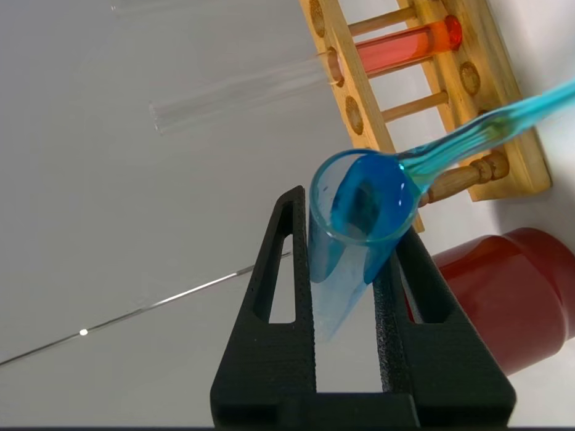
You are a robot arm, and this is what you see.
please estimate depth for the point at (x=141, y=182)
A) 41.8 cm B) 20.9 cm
A) 41.8 cm
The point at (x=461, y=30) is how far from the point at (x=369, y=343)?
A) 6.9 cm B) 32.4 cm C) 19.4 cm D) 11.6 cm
B) 32.4 cm
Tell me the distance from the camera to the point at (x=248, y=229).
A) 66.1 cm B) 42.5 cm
B) 42.5 cm
